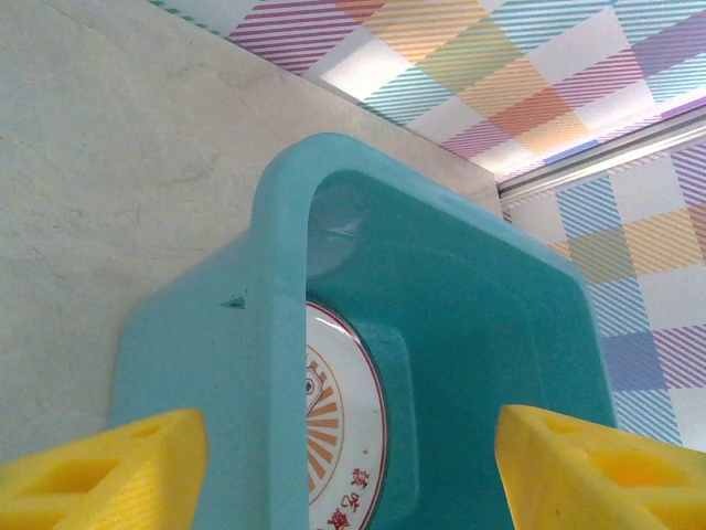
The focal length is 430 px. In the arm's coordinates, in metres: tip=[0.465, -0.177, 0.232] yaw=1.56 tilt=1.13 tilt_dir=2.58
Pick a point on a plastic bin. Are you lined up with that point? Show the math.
Plastic bin: pixel (277, 287)
Spot straight below the gripper: (273, 435)
Error right in the image ≈ -0.002 m
Error up in the image ≈ 0.039 m
Image right, in the arm's axes = (cos(yaw), sin(yaw)) = (cos(1.56), sin(1.56)) = (0.011, 1.000)
Image up, in the arm's axes = (-sin(yaw), cos(yaw)) = (-1.000, 0.011)
Move = error right × image right + error up × image up = -0.002 × (0.011, 1.000) + 0.039 × (-1.000, 0.011) = (-0.039, -0.002) m
Target = tip + move = (0.465, -0.177) + (-0.039, -0.002) = (0.426, -0.179) m
Length of the move = √((-0.039)² + (-0.002)²) = 0.039 m
Lined up (within 0.02 m)? 0.039 ≥ 0.02, so no
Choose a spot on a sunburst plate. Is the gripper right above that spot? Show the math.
Sunburst plate: pixel (343, 432)
Spot straight below the gripper: (273, 435)
Error right in the image ≈ 0.175 m
Error up in the image ≈ 0.015 m
Image right, in the arm's axes = (cos(yaw), sin(yaw)) = (cos(1.56), sin(1.56)) = (0.011, 1.000)
Image up, in the arm's axes = (-sin(yaw), cos(yaw)) = (-1.000, 0.011)
Move = error right × image right + error up × image up = 0.175 × (0.011, 1.000) + 0.015 × (-1.000, 0.011) = (-0.013, 0.175) m
Target = tip + move = (0.465, -0.177) + (-0.013, 0.175) = (0.452, -0.002) m
Length of the move = √((-0.013)² + 0.175²) = 0.175 m
Lined up (within 0.02 m)? 0.175 ≥ 0.02, so no
